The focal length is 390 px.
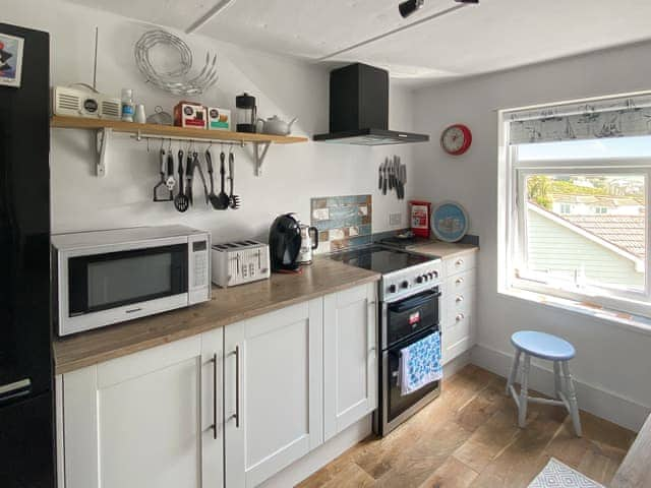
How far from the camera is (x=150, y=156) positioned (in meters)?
1.84

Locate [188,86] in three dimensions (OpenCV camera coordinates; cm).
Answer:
(-66, -75, 188)

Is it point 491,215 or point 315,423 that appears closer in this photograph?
point 315,423

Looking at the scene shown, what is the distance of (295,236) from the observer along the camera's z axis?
2.13 m

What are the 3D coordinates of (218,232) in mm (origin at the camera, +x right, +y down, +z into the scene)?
(-576, -63, 2109)

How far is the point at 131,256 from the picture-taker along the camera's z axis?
144cm

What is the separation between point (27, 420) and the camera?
1052mm

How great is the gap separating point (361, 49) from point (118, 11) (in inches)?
46.0

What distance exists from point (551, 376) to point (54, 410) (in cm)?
271

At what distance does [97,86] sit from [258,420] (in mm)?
1572

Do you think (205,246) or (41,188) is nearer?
(41,188)

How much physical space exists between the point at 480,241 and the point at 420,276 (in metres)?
0.84

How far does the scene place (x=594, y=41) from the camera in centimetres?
203

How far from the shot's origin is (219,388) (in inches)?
58.4

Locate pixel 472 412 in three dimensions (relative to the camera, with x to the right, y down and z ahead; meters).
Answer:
(0.90, 1.03, 2.41)

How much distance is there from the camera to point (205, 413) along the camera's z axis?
146 centimetres

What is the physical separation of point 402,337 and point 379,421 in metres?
0.48

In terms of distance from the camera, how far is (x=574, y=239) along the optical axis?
103 inches

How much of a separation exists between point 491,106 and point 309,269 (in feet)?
5.72

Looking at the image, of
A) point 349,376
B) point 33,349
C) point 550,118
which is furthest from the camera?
point 550,118

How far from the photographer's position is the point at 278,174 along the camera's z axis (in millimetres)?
2330

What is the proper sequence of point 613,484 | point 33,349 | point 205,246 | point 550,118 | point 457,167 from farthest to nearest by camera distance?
point 457,167 → point 550,118 → point 205,246 → point 33,349 → point 613,484
